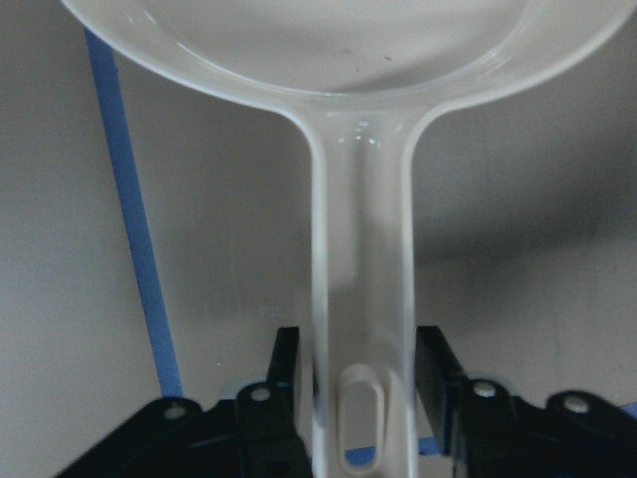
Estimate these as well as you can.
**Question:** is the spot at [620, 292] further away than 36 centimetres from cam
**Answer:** No.

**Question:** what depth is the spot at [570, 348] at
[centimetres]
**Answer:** Approximately 23.0 centimetres.

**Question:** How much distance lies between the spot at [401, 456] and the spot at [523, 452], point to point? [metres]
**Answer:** Approximately 0.075 metres.

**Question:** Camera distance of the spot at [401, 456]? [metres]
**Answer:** Approximately 0.149 metres.

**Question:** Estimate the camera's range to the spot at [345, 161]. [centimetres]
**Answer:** Approximately 16.0 centimetres.

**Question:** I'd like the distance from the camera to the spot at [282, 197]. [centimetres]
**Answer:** Approximately 20.9 centimetres.

